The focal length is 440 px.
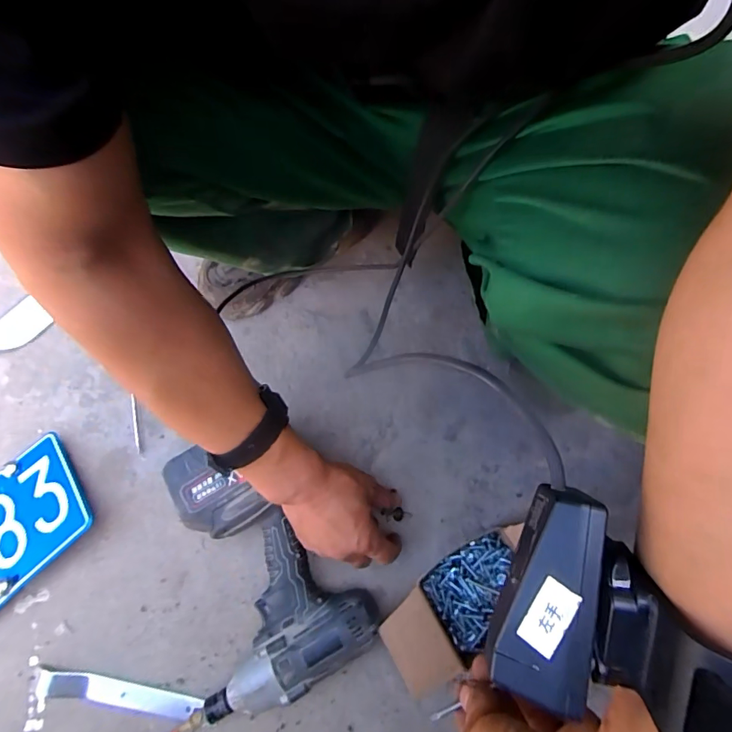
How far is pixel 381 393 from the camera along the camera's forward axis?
53.8 centimetres

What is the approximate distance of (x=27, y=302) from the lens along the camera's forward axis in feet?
1.970

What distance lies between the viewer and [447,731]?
41.5 centimetres

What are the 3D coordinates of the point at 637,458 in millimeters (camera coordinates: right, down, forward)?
(309, 105, 489)

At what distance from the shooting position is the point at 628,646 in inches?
5.43

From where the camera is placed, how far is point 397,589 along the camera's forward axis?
475 mm

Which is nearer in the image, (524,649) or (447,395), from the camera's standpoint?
(524,649)

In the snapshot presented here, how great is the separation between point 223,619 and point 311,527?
0.172 metres

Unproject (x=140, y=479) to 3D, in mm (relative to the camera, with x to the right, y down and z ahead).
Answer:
(-265, 134, 518)

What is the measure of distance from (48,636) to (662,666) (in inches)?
22.79

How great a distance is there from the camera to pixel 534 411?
52.2 cm

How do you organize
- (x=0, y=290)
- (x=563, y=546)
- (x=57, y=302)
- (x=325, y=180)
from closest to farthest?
(x=563, y=546) → (x=57, y=302) → (x=325, y=180) → (x=0, y=290)

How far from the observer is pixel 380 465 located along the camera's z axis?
51.0cm

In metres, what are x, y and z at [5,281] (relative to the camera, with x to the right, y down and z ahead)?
(-0.496, -0.116, 0.606)

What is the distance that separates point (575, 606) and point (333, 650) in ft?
1.096

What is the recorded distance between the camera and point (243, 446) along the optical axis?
339 millimetres

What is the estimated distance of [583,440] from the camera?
0.503 m

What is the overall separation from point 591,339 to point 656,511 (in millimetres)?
74

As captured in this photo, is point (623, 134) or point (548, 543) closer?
point (548, 543)

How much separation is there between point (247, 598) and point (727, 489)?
1.561 ft

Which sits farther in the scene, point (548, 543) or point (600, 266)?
point (600, 266)

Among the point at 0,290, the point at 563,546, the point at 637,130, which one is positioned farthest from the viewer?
the point at 0,290

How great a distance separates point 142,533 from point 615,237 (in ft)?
1.754
